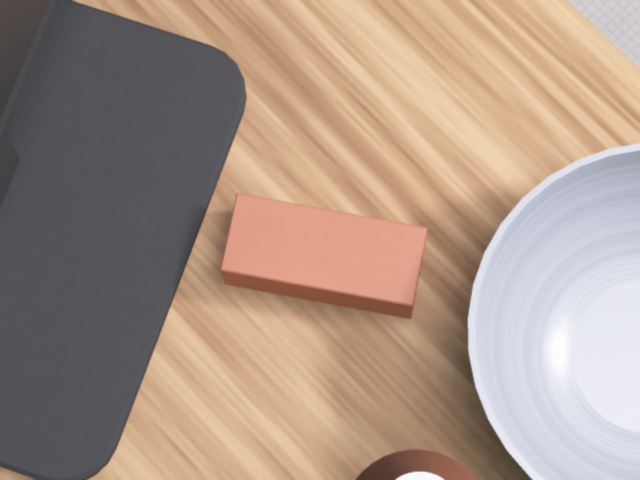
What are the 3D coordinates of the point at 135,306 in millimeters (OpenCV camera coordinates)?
(-85, 31, 785)

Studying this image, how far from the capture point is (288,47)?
824 millimetres

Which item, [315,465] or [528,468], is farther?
[315,465]

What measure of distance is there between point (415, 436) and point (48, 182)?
0.682 feet

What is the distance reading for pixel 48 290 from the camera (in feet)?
2.583

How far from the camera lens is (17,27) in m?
0.704

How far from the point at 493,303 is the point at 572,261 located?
5.1cm

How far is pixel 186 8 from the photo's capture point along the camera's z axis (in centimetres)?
83.1

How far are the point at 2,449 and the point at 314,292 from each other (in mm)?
157

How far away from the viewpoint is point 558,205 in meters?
0.762

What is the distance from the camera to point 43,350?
0.780m

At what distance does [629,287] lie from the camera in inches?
30.99

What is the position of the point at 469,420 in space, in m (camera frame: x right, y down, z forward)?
(0.068, 0.082, 0.778)

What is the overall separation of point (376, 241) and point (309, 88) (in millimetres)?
94

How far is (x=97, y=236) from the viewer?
79.3 centimetres

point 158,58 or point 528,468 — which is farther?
point 158,58
